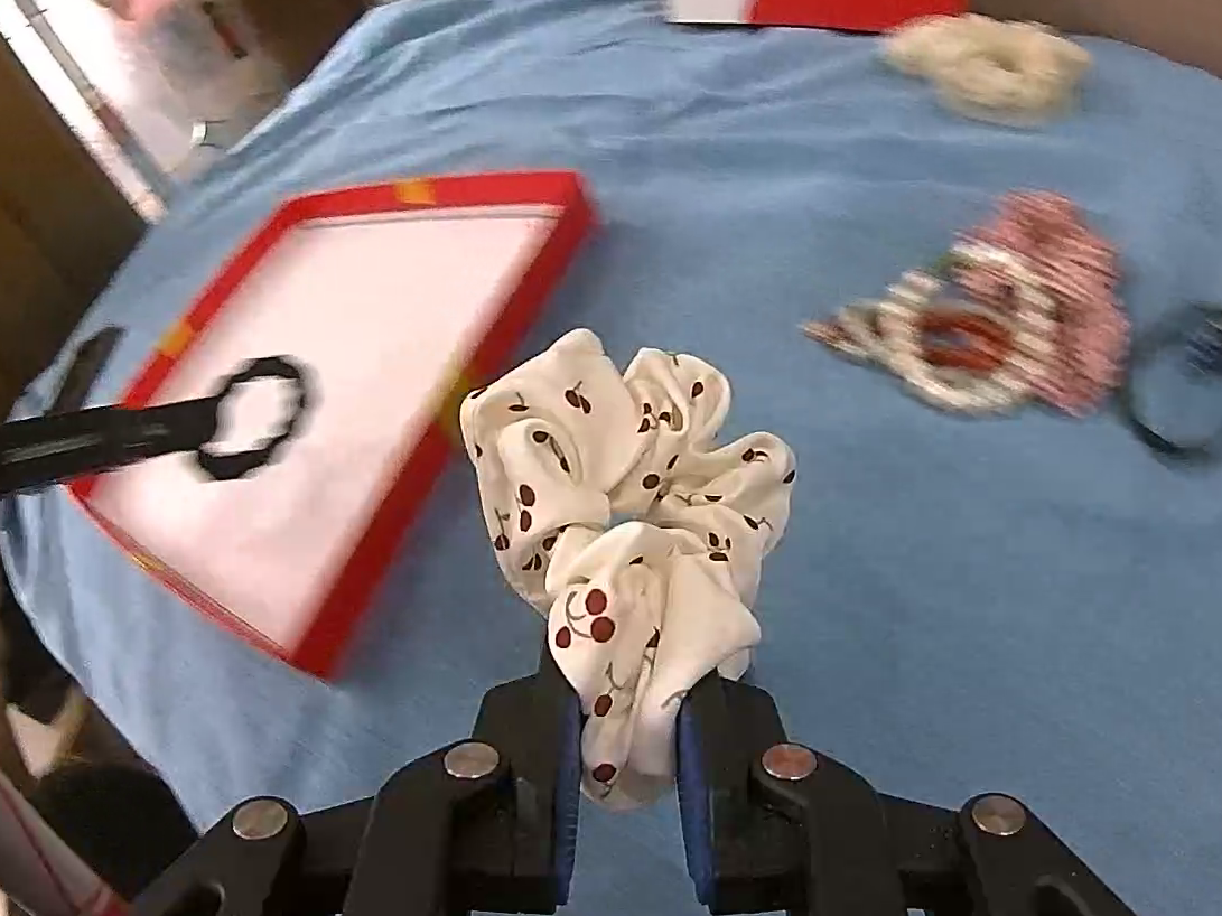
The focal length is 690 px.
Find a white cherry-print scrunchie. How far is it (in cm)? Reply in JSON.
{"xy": [630, 482], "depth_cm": 12.3}
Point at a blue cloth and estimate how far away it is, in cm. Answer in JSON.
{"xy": [964, 683], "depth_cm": 17.5}
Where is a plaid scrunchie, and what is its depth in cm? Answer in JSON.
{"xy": [1082, 301], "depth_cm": 20.7}
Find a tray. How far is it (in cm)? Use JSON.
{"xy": [324, 422], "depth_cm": 31.1}
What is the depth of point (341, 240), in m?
0.415
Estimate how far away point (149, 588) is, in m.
0.295
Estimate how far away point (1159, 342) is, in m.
0.210
